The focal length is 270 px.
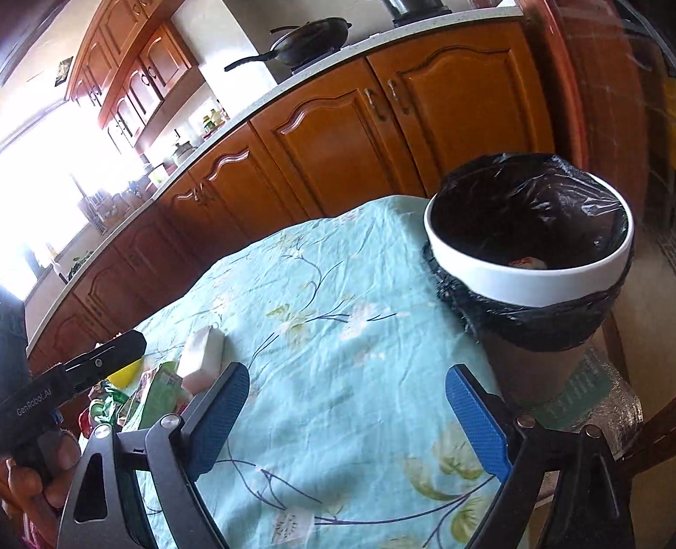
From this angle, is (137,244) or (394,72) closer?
(394,72)

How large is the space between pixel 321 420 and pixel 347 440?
27mm

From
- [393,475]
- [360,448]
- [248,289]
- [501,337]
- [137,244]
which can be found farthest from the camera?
[137,244]

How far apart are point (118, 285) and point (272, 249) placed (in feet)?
3.983

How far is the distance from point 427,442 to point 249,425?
5.78 inches

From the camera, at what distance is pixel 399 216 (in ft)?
1.079

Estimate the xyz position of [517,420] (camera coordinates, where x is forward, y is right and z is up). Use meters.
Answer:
(0.064, 0.058, -0.047)

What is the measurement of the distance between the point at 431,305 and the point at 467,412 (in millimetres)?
124

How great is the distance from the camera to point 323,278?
0.313m

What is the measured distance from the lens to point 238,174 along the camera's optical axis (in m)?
0.990

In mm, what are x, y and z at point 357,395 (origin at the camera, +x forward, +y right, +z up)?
(176, 13, -85)

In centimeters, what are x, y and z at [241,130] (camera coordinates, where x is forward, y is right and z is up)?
(83.9, -35.0, 52.7)

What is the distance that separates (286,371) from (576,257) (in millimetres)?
332

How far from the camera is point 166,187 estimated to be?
1169 mm

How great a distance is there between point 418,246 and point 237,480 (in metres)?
0.273

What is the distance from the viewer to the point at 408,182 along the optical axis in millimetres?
806

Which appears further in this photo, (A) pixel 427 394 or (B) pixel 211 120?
(B) pixel 211 120

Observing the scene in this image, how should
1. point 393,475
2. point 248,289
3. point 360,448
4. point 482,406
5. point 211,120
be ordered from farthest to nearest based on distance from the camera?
point 211,120 > point 248,289 > point 360,448 > point 393,475 > point 482,406

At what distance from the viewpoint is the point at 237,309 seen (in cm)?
36.0

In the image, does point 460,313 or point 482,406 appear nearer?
point 482,406

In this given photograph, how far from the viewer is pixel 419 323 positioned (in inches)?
7.70

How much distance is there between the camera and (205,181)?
1.065m

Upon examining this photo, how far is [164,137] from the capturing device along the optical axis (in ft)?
5.225
